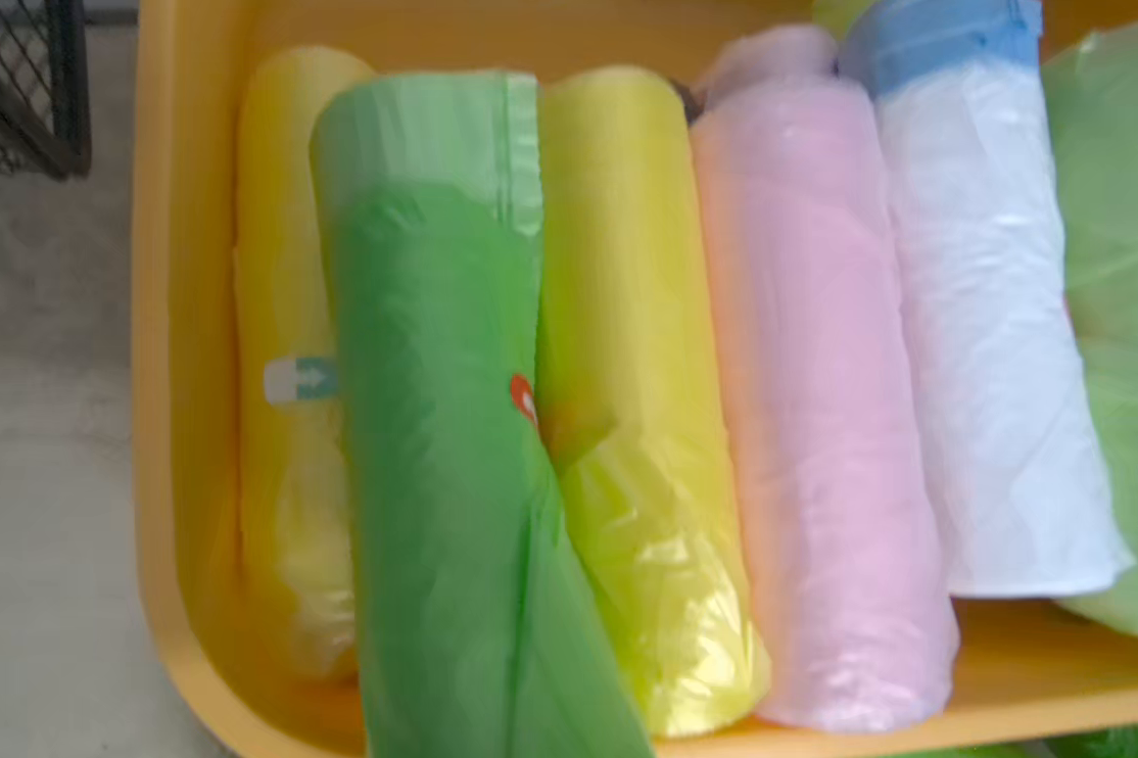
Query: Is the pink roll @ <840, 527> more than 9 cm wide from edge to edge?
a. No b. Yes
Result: a
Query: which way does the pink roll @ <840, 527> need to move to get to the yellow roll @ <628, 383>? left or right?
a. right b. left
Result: b
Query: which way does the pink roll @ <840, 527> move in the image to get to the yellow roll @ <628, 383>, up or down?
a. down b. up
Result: b
